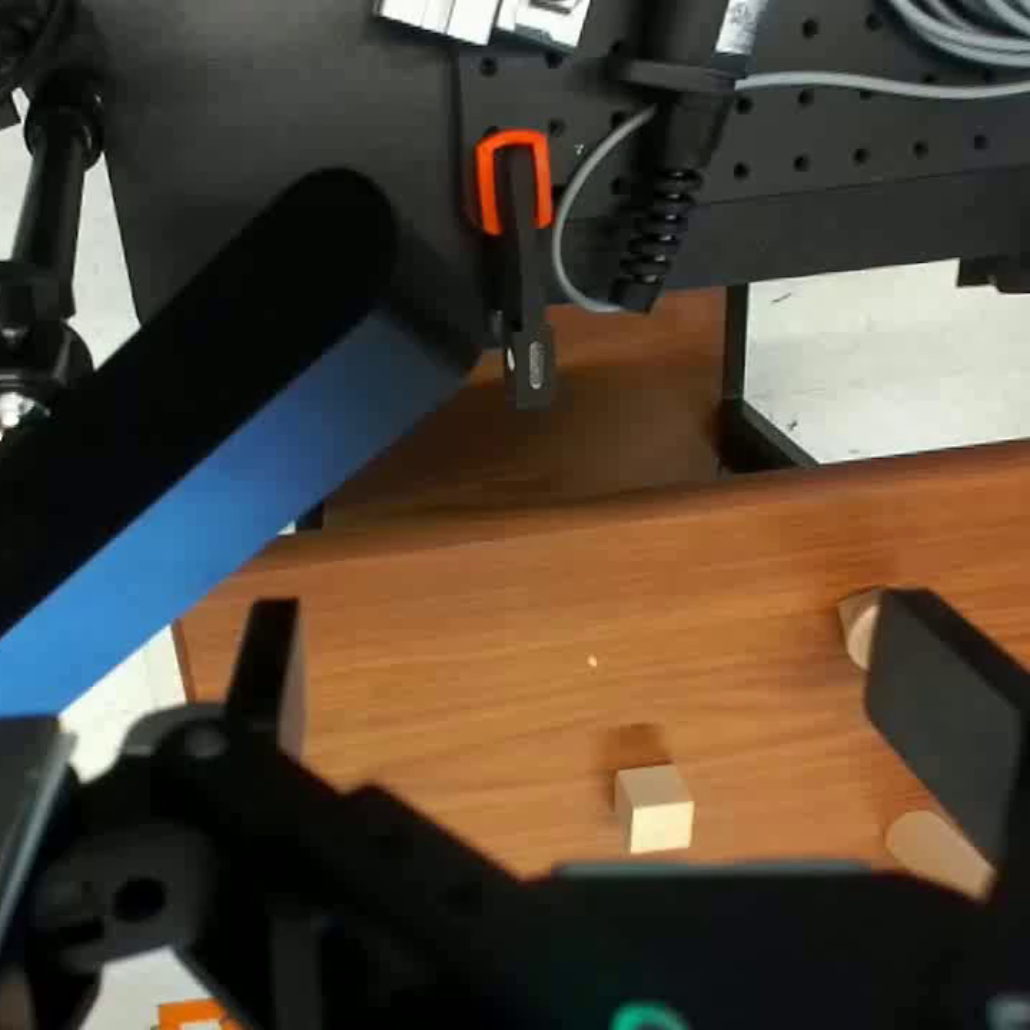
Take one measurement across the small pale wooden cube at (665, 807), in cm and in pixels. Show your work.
Actual size: about 3.8 cm
Edges: (616, 813), (693, 804)
Size in pixels = sqrt((693 - 616)^2 + (813 - 804)^2) = 78 px
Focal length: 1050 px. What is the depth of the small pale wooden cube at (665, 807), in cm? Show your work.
Depth = focal length * actual size / size in pixels = 1050 * 3.8 / 78 = 51.2 cm
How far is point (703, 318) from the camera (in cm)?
84.7
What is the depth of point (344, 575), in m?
0.475
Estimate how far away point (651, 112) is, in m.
0.414
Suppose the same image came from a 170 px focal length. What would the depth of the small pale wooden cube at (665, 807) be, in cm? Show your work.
Depth = focal length * actual size / size in pixels = 170 * 3.8 / 78 = 8.3 cm
